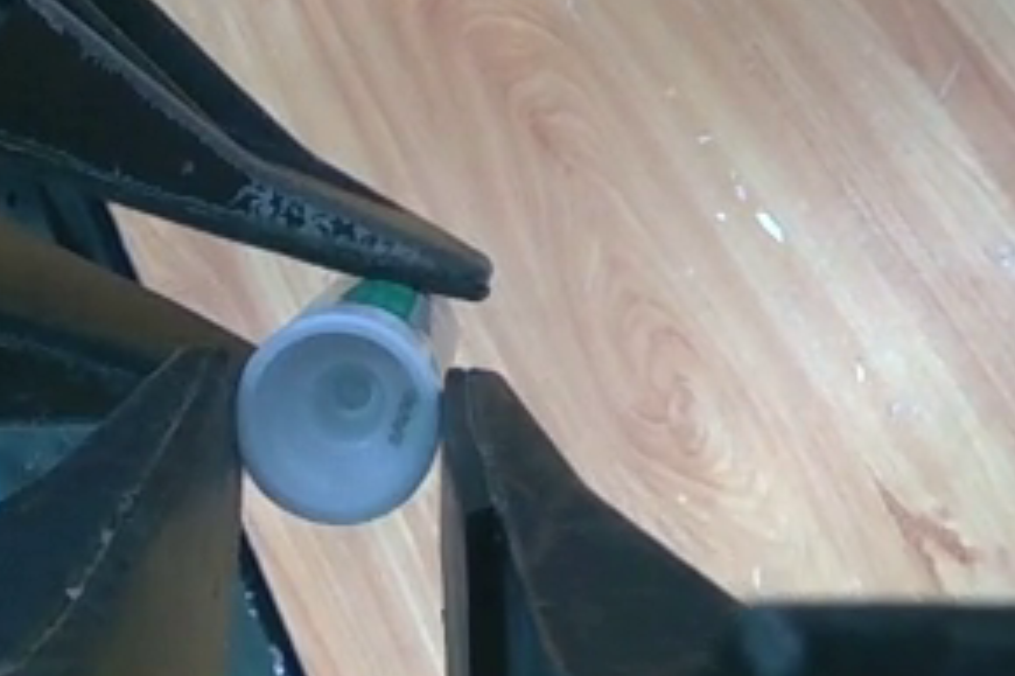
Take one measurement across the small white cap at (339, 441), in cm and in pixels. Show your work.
Physical size ≈ 2.0 cm
Edge pixels: (339, 306), (339, 523)
Size in the image = 523 - 306 = 217 px
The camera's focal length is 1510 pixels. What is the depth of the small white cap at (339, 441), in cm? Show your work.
Depth = focal length × physical size / size in the image = 1510 × 2.0 / 217 = 13.9 cm
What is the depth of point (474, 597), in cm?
9.2
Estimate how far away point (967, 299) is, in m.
0.30
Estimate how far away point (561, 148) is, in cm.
38.1
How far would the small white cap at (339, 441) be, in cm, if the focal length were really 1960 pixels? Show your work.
Depth = focal length × physical size / size in the image = 1960 × 2.0 / 217 = 18.1 cm
